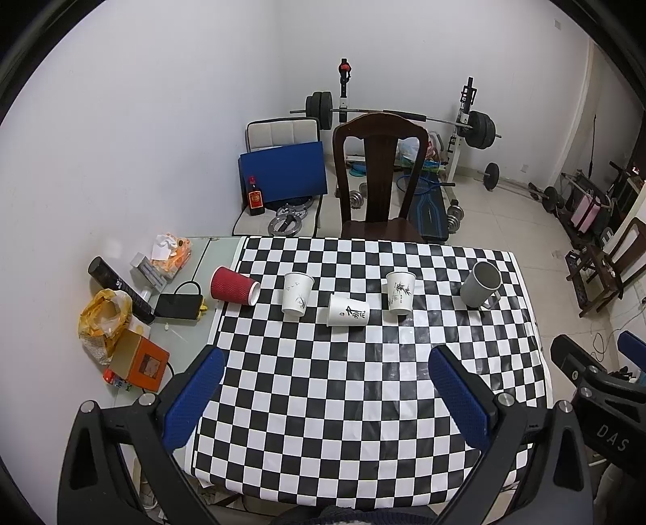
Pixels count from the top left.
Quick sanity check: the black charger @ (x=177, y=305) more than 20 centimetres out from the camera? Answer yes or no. Yes
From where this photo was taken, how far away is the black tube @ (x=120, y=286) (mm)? 439 millimetres from the camera.
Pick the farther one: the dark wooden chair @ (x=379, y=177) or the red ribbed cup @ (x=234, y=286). The dark wooden chair is deeper.
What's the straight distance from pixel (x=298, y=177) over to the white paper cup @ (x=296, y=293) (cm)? I get 84 centimetres.
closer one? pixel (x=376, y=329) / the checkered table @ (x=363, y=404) the checkered table @ (x=363, y=404)
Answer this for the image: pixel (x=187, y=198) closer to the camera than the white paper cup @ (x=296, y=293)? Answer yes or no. No
